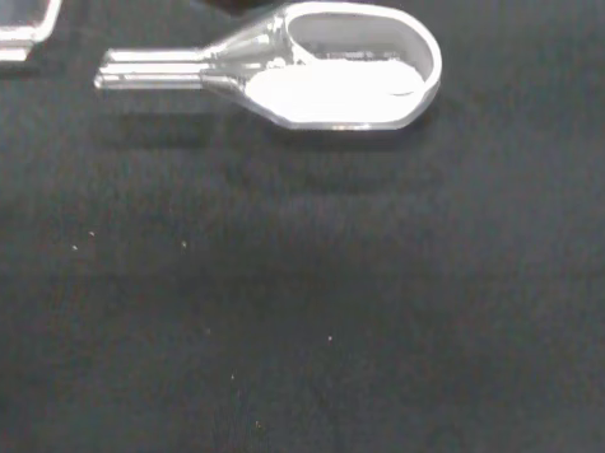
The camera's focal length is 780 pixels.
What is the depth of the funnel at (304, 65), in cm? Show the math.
Physical span: about 11.0 cm
Endpoints: (101, 65), (441, 65)
Span in the image = 441 - 101 = 340 px
Depth = focal length * physical span / span in the image = 780 * 11.0 / 340 = 25.2 cm
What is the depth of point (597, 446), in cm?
19.4
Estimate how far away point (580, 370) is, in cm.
20.3
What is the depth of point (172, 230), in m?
0.229
